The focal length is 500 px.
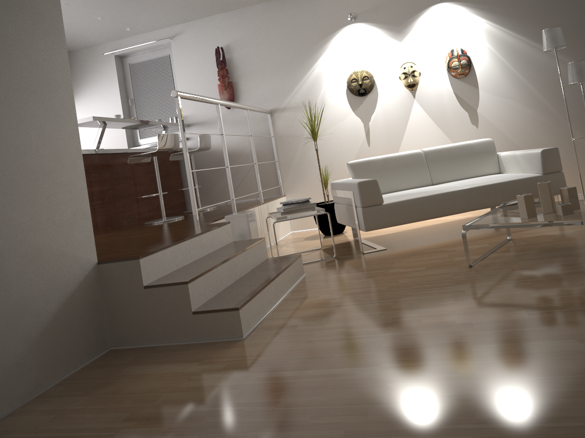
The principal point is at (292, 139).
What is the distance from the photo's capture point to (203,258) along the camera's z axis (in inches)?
124

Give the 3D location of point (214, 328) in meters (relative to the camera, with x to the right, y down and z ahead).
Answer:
(-0.38, 0.92, 2.44)

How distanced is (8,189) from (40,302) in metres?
0.53

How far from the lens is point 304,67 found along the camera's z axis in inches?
234

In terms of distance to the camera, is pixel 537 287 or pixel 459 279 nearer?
pixel 537 287

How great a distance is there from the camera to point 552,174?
13.6 ft

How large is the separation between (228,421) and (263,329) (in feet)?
2.87

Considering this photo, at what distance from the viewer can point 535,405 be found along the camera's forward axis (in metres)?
1.41

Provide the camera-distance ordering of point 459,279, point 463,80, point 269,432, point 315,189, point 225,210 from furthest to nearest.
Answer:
point 315,189 → point 463,80 → point 225,210 → point 459,279 → point 269,432

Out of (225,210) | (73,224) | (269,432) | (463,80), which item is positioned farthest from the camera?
(463,80)

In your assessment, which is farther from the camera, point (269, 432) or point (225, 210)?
point (225, 210)

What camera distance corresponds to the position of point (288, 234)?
228 inches

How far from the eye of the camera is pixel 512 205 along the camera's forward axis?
131 inches

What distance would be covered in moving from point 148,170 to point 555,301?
4.37 metres

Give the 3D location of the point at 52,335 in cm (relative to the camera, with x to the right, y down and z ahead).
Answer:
(-108, 88, 225)

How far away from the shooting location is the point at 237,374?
198cm

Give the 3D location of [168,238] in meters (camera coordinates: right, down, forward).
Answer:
(-0.80, 0.64, 3.23)

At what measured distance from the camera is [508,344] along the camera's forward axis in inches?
72.8

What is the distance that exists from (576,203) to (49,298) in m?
2.87

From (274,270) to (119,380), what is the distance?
47.4 inches

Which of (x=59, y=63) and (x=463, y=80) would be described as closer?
(x=59, y=63)

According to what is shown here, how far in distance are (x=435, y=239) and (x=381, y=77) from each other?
7.28ft

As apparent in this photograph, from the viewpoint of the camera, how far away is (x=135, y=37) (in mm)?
6553
